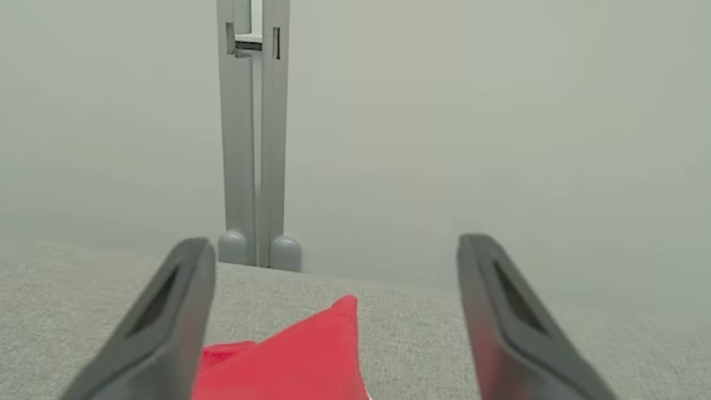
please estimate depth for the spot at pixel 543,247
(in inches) Around 29.0 inches
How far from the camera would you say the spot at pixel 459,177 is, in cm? Around 71.2 centimetres
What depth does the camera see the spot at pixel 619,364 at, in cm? Around 39.7 centimetres
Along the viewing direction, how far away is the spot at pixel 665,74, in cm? Around 64.5 centimetres
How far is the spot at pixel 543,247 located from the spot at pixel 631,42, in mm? Around 244 millimetres
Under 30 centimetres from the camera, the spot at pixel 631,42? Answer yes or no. No
